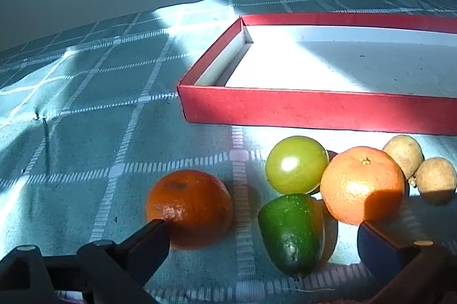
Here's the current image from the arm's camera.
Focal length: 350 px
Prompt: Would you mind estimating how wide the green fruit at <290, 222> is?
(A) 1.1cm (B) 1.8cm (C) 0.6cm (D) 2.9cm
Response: (D) 2.9cm

